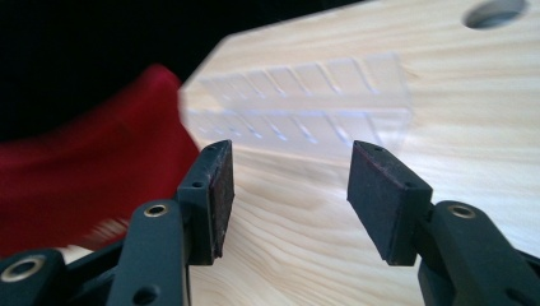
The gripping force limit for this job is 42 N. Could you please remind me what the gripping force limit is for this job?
The gripping force limit is 42 N.
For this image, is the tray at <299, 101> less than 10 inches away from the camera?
no
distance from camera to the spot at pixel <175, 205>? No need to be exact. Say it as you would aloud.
three inches
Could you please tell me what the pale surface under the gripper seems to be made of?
It seems to be made of wood.
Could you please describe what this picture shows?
Two dark gripper jaws are held open over a pale surface, with a clear ridged object beyond them and a blurry red object on the left.
